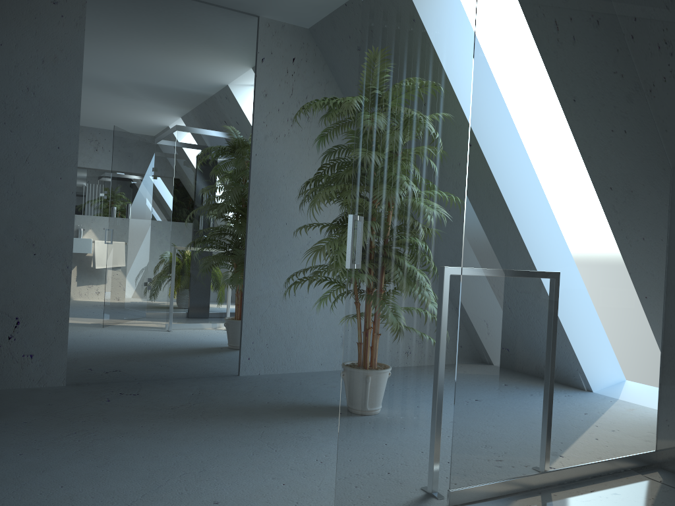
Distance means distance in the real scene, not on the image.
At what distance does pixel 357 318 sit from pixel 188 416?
1.75 m

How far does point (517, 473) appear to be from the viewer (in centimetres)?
145

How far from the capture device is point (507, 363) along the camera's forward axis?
57.6 inches

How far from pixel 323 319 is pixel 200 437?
176cm

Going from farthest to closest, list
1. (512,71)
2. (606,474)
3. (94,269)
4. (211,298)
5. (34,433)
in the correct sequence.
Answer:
(211,298)
(94,269)
(34,433)
(512,71)
(606,474)

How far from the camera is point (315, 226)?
3158mm

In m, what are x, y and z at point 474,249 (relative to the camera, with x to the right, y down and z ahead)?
(0.35, -0.01, 1.51)

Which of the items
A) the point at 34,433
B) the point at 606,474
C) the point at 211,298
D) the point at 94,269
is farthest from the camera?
the point at 211,298

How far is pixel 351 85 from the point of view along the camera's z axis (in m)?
4.23

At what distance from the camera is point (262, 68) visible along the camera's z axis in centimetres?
407

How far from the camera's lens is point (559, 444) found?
141cm

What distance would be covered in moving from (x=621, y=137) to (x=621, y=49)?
0.21 meters

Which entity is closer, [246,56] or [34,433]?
[34,433]

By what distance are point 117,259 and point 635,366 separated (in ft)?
10.2

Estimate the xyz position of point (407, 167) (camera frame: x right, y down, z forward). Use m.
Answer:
(0.19, -0.23, 1.59)

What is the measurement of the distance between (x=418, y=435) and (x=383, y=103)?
0.91m

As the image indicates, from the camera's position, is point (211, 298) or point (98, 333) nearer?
point (98, 333)

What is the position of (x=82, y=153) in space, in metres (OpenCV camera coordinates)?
(-1.54, -0.60, 3.54)

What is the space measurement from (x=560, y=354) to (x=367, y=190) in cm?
66

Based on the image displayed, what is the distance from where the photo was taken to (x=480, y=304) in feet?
4.91

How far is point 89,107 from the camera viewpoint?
356cm

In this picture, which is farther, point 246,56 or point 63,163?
point 246,56

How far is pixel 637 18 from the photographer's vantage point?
1.35 m
